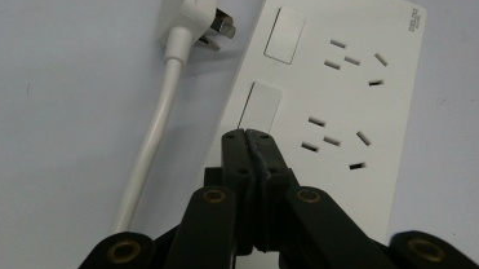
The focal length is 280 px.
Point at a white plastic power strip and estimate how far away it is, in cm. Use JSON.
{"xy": [322, 91], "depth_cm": 13.3}
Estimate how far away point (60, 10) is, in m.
0.154
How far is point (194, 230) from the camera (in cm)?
6.2
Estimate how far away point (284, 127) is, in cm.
12.7
